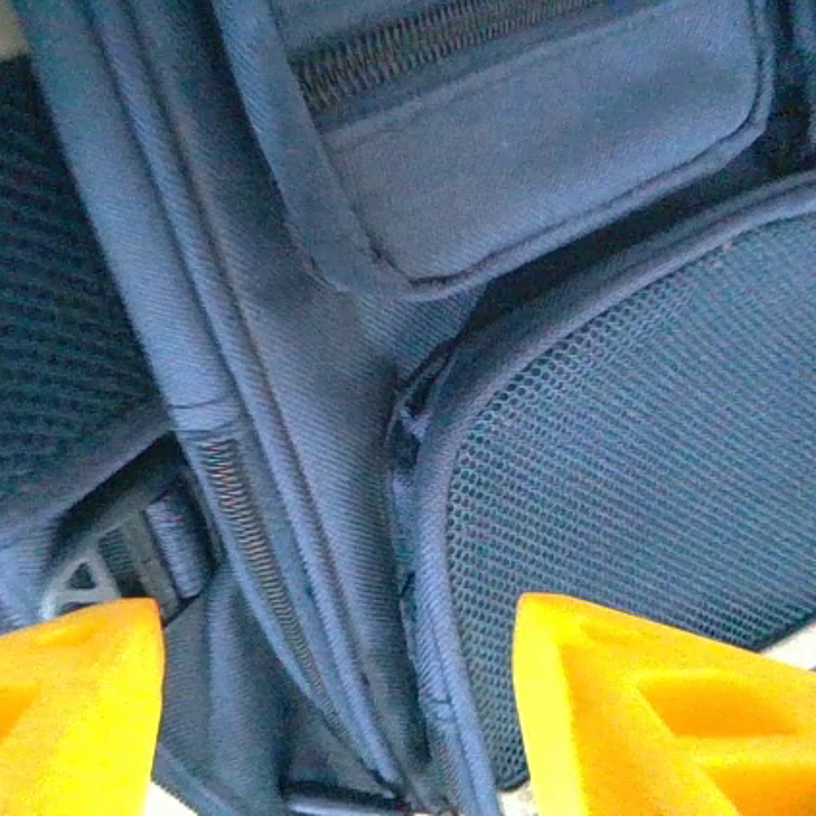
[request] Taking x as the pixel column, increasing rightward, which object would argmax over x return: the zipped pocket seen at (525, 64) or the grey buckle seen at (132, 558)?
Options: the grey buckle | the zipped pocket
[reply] the zipped pocket
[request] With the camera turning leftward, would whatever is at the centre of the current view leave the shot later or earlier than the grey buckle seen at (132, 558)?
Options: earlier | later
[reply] earlier
